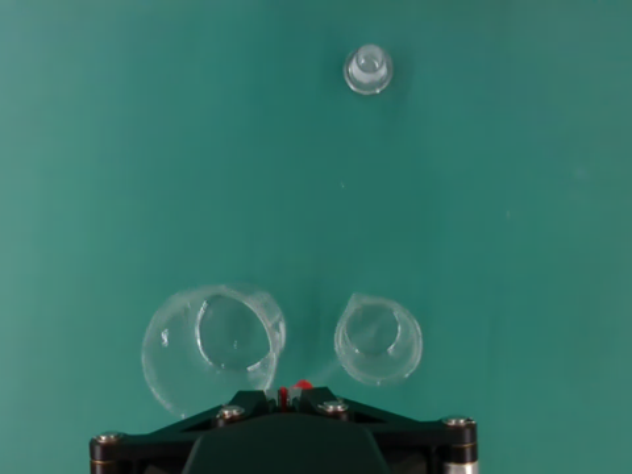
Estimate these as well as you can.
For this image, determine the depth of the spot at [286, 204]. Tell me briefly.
0.485 m, roughly.

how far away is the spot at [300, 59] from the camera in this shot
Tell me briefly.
It's about 0.488 m away.

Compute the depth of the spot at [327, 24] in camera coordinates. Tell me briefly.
Estimated at 0.488 m.

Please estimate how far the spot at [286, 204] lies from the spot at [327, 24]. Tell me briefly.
Straight line: 0.150 m.

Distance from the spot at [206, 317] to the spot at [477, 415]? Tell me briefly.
0.229 m

